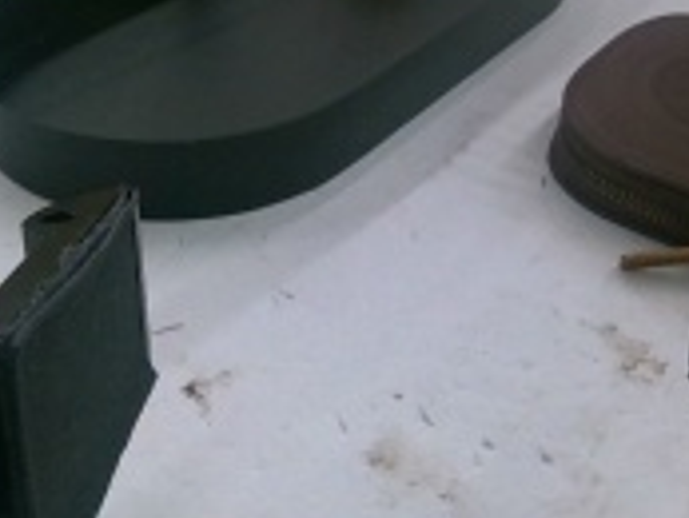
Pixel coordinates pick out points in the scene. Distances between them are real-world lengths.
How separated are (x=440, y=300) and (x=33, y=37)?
199 mm

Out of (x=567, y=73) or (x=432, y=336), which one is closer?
(x=432, y=336)

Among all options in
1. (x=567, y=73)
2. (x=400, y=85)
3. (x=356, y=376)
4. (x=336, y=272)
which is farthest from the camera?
(x=567, y=73)

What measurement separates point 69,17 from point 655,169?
9.26 inches

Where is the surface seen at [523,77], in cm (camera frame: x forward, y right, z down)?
(34.0, 7.1, -7.2)

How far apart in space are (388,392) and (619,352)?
0.211 feet

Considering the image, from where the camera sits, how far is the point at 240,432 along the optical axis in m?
0.207

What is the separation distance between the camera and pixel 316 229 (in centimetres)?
26.5

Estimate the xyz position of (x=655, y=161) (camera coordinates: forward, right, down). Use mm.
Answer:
(255, 92, -29)

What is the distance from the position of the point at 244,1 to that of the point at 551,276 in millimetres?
199

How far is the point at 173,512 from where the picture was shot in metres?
0.190

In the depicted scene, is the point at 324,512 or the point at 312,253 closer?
the point at 324,512

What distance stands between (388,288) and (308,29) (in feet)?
0.513

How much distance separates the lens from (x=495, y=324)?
0.778ft

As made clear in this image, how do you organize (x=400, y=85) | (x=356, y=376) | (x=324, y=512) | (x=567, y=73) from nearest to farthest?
(x=324, y=512) < (x=356, y=376) < (x=400, y=85) < (x=567, y=73)

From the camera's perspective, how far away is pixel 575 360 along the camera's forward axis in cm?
22.8

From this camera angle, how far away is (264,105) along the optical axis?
31.4 cm

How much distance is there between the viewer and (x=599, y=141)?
26.1 centimetres

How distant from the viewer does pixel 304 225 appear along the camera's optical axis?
267mm

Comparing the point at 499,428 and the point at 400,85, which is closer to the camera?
the point at 499,428

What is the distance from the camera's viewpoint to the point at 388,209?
274 millimetres

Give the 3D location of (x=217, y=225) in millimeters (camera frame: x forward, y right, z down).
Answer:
(265, -39, -11)

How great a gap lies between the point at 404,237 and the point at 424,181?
1.18 inches
